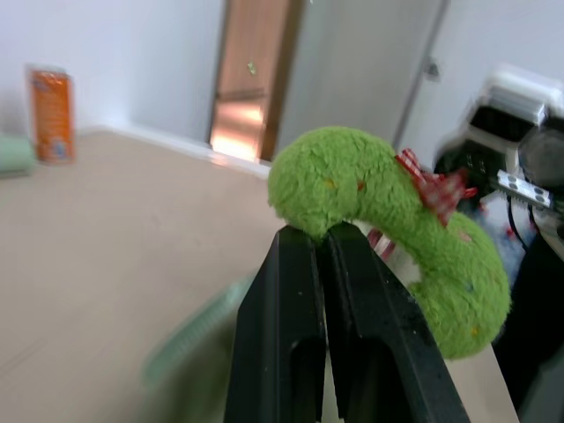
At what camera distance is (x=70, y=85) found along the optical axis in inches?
21.69

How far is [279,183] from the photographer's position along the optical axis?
9.3 cm

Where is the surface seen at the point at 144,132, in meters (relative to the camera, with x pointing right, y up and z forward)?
(-0.338, 0.187, 0.830)

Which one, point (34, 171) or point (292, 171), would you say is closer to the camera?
point (292, 171)

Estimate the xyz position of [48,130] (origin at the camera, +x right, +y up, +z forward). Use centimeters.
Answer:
(-37.5, 12.5, 54.1)

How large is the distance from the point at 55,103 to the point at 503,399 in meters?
0.695

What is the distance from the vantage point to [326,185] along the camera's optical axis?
0.090 m

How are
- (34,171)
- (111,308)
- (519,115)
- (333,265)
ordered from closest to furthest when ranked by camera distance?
(333,265) < (519,115) < (111,308) < (34,171)

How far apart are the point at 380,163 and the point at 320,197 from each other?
2.1 centimetres

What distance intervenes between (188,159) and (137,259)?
411 mm

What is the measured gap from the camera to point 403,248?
0.103 metres

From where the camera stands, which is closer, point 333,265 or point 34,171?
point 333,265

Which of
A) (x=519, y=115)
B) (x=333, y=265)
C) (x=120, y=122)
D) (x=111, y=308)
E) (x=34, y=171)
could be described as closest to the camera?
(x=333, y=265)

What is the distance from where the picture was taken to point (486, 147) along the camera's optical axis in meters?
0.239

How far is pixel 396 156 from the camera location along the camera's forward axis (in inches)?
3.91

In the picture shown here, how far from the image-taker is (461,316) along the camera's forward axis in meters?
0.098

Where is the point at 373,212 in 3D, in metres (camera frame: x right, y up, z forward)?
(0.026, -0.001, 0.101)

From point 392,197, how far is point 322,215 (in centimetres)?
2.2

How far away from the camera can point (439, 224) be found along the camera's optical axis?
97mm

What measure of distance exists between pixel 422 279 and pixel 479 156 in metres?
0.185

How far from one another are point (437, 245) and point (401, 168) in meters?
0.024

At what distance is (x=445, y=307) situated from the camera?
9.5 cm
